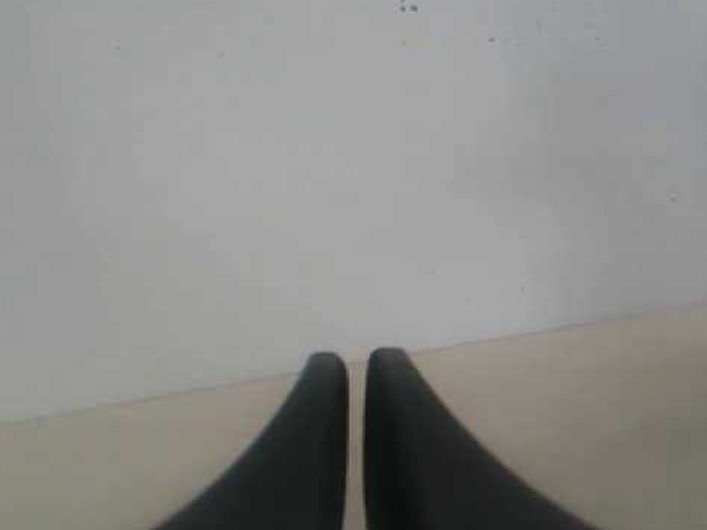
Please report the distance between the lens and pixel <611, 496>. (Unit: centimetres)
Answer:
45.9 centimetres from the camera.
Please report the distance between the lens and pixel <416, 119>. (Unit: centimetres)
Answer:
63.3 centimetres from the camera.
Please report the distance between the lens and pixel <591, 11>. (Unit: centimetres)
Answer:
60.5 centimetres from the camera.
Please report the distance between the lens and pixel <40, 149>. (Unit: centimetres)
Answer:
63.6 centimetres from the camera.
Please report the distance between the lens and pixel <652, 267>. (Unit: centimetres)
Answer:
68.2 centimetres from the camera.
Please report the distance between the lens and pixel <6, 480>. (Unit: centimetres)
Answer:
62.3 centimetres from the camera.
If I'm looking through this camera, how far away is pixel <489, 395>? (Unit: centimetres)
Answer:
Roughly 60.4 centimetres from the viewpoint.
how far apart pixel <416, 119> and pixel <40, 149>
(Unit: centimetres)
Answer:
I'd say 32.7 centimetres.
